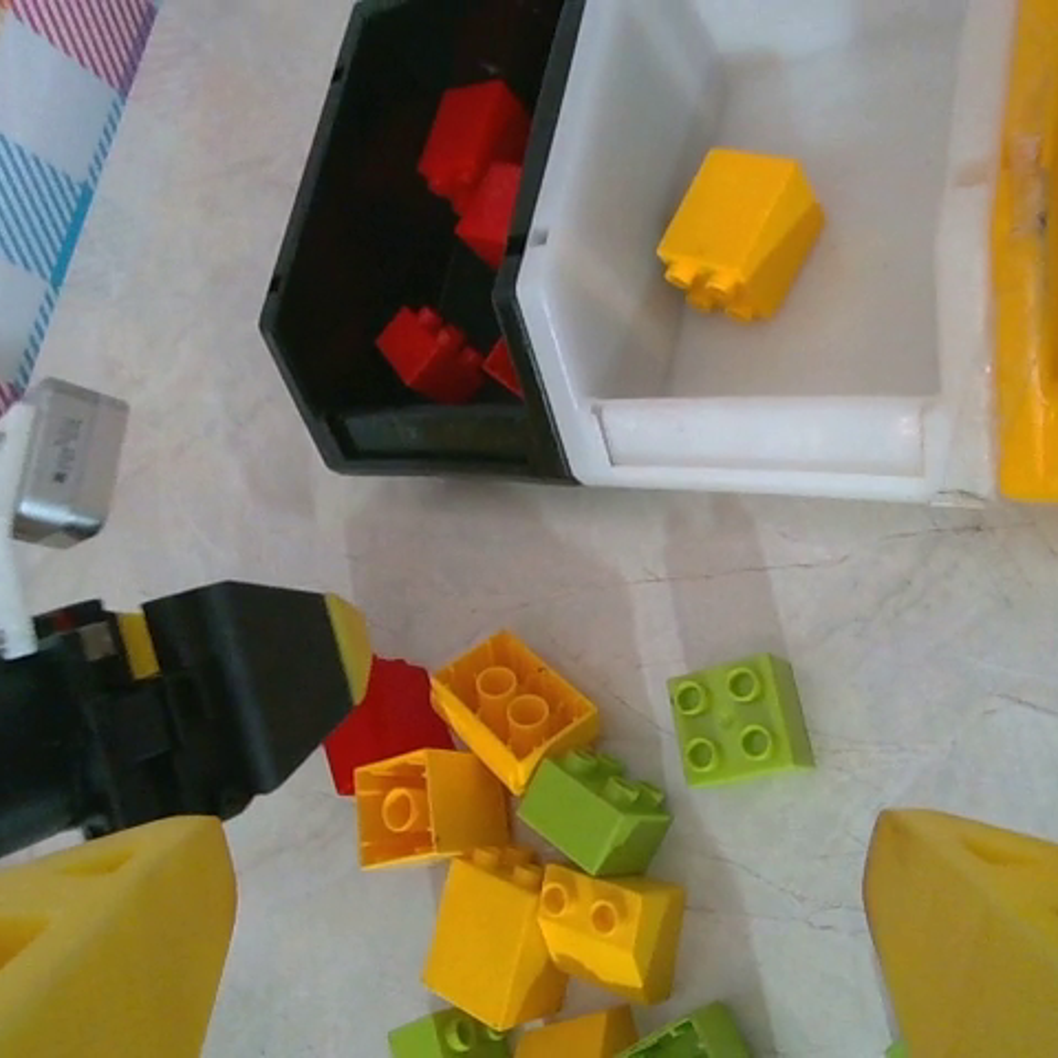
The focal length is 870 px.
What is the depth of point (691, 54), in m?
0.297
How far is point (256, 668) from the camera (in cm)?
23.5
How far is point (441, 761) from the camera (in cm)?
26.9
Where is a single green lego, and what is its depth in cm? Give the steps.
Location: (743, 717)
Endpoints: (677, 735), (800, 708)
Span in the image = √((800 - 677)² + (735 - 708)²) = 126 px
True span ≈ 3.5 cm
Distance from the camera = focal length × true span / span in the image = 870 × 3.5 / 126 = 24.2 cm
